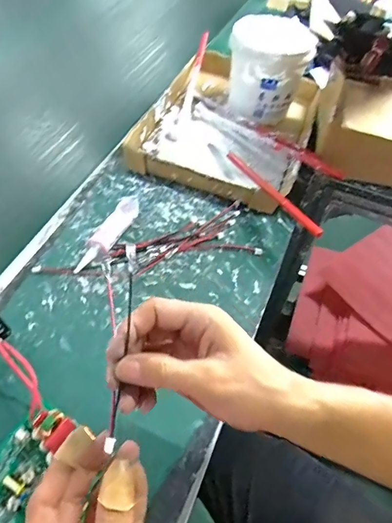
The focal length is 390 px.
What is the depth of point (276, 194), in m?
0.484
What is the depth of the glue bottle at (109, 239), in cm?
46.7
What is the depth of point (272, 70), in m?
0.564
